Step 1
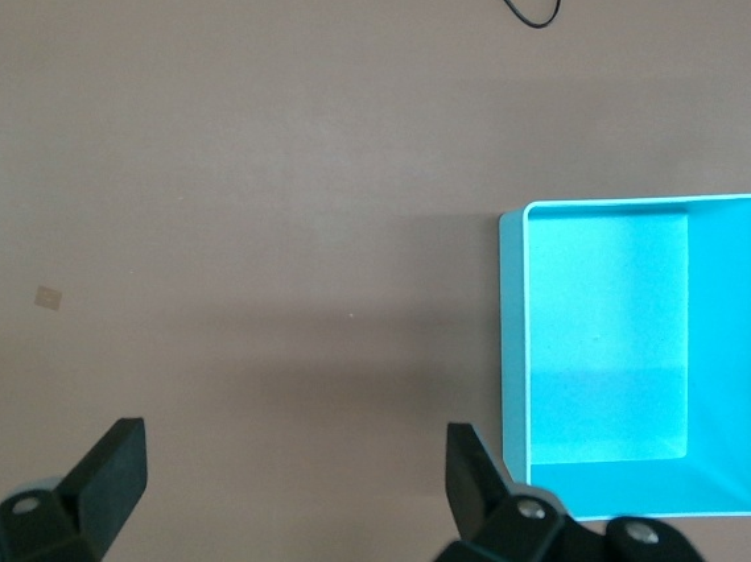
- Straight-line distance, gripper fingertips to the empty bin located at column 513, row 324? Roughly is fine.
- Close to 43 centimeters.
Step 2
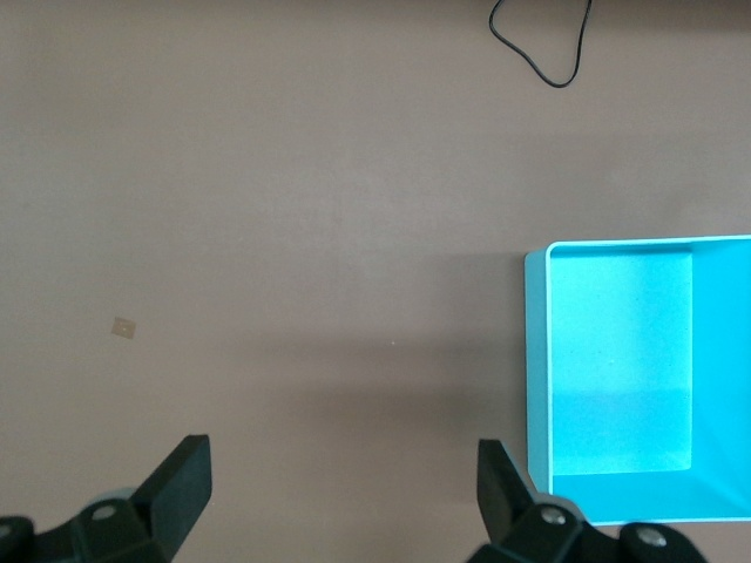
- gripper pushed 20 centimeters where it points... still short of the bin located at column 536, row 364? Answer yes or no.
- yes
